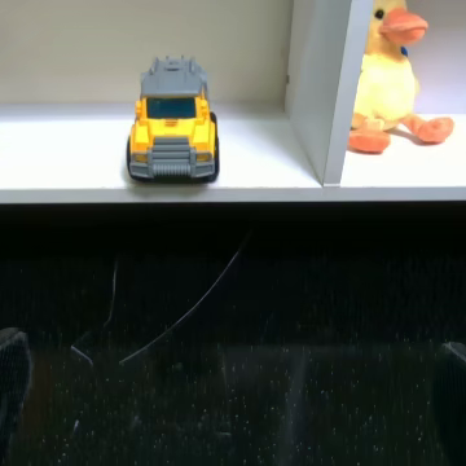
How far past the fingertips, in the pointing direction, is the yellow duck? approximately 29.4 cm
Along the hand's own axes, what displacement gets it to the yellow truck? 3.5 cm left; 0.2 cm up; 19.1 cm forward
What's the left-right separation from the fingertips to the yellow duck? 12.7 cm right
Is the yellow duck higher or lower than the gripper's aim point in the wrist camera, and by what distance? 3.1 cm up
